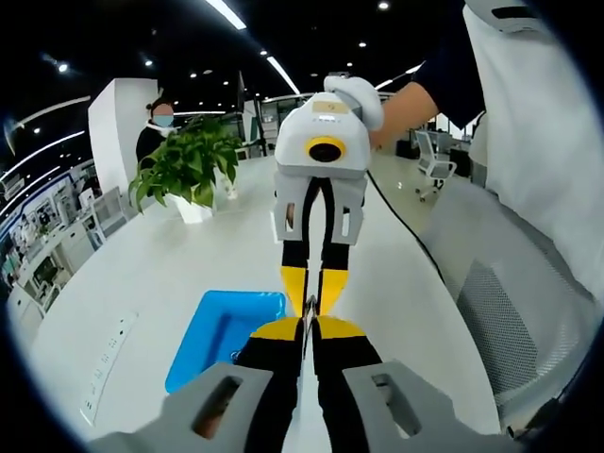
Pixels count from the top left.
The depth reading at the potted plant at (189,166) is 45.9 centimeters.
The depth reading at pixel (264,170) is 116.4 centimeters.
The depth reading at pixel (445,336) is 19.1 centimeters.
